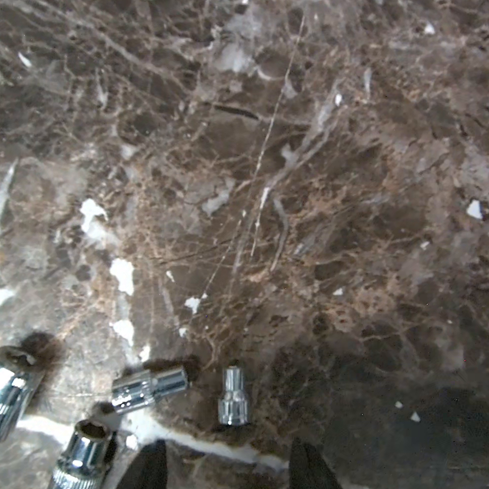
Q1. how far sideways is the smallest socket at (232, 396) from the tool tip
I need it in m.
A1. About 0.002 meters right, I think.

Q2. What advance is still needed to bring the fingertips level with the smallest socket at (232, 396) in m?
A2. Approximately 0.028 meters.

